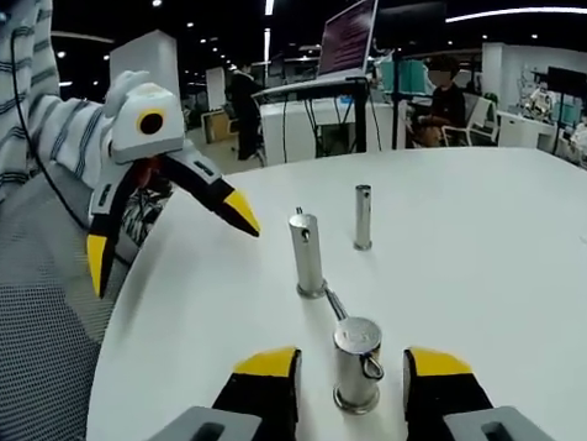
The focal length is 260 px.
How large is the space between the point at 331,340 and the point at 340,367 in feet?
0.217

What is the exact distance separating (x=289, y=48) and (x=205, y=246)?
18.645 ft

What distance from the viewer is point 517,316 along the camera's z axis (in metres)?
0.135

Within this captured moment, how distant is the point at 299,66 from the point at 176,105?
5.612m

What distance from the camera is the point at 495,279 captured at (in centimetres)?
17.6

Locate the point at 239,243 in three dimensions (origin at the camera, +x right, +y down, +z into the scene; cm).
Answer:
(-6.0, 2.5, 28.8)

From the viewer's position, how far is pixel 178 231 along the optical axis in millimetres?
339

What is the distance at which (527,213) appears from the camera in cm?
26.2

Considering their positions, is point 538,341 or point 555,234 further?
point 555,234

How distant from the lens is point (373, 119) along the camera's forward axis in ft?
6.057

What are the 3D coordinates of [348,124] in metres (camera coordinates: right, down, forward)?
(0.426, -0.795, 2.014)

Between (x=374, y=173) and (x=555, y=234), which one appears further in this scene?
(x=374, y=173)

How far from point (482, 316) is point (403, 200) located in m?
0.210

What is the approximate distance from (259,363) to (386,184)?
355 millimetres

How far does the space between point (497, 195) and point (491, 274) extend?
0.218 metres

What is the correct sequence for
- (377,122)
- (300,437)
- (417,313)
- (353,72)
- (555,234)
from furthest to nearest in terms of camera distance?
(377,122), (353,72), (555,234), (417,313), (300,437)

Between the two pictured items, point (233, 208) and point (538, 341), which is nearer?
point (538, 341)

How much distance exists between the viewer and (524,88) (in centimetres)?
320.5

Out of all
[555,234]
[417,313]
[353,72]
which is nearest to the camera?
[417,313]

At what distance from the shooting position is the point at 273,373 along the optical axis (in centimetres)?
8.7

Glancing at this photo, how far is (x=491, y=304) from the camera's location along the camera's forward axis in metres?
0.154

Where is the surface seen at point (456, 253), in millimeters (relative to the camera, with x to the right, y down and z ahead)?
(158, 31, 218)

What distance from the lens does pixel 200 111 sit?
504.9 centimetres
